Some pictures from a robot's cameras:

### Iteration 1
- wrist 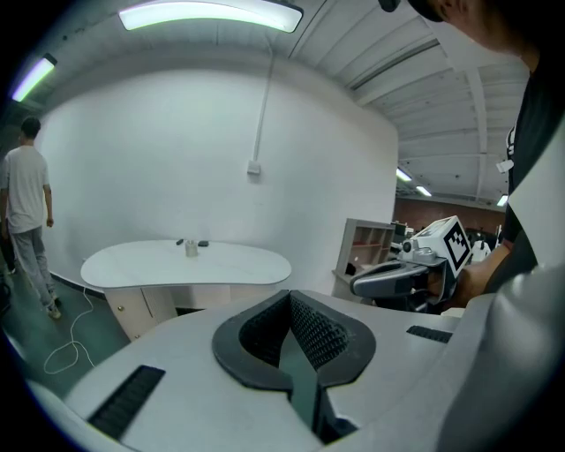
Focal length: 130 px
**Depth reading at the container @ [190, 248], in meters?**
0.650


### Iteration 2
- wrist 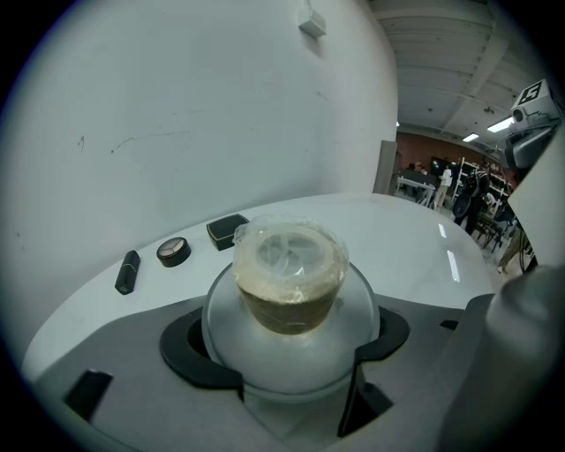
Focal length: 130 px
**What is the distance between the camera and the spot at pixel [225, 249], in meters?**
0.182

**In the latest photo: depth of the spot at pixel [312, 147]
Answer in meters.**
0.384

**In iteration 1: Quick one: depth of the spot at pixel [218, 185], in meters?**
0.881

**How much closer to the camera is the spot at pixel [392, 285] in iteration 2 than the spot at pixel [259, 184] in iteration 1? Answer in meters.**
0.854

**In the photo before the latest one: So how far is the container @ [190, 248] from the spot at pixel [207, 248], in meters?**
0.166

